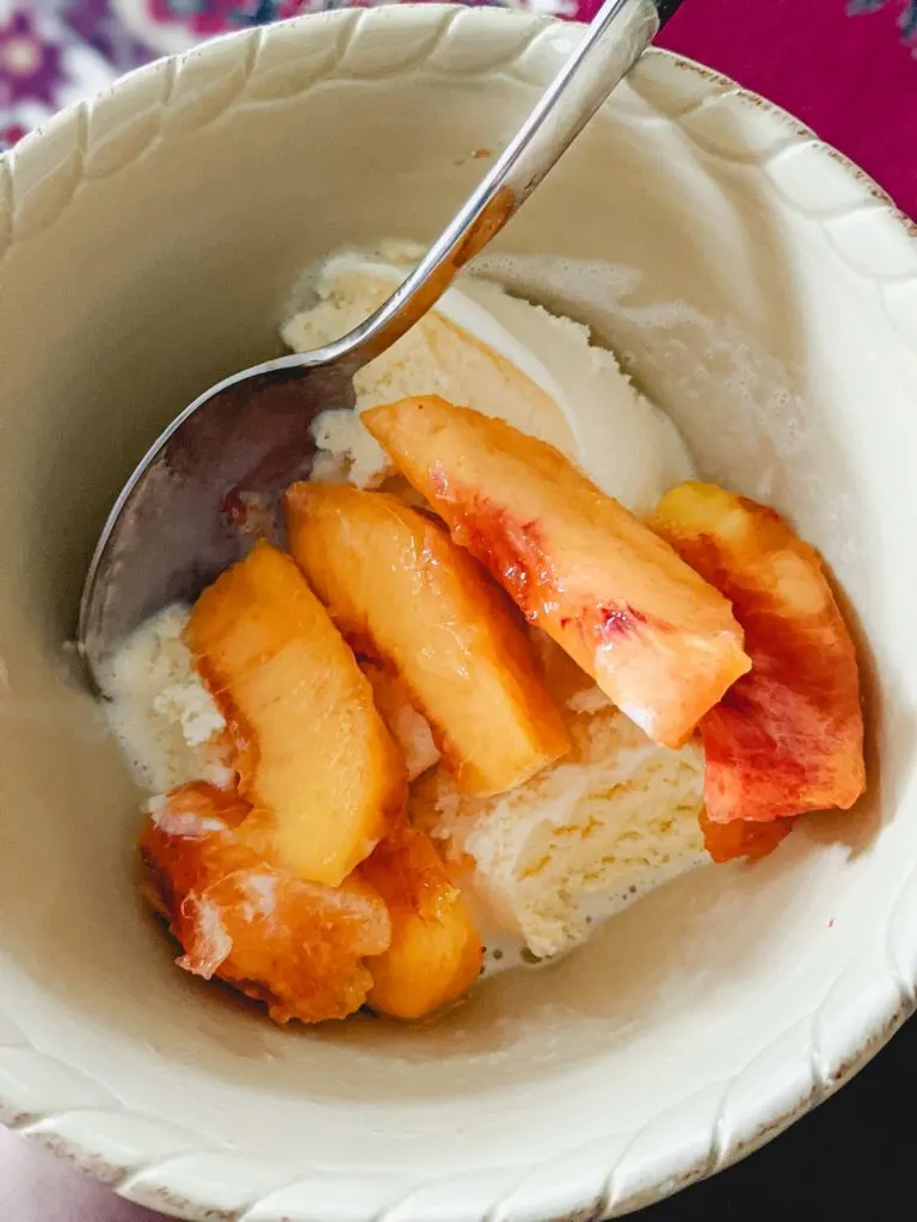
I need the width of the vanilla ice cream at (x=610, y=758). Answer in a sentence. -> Side to side, the width of the vanilla ice cream at (x=610, y=758) is about 8.5 cm.
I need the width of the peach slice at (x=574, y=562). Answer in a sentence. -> Side to side, the width of the peach slice at (x=574, y=562) is about 1.8 cm.
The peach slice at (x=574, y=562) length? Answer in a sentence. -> In the real world, the longest dimension of the peach slice at (x=574, y=562) is about 5.4 cm.
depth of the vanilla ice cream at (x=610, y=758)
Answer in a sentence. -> Measured from the camera, the vanilla ice cream at (x=610, y=758) is 23.6 cm away.
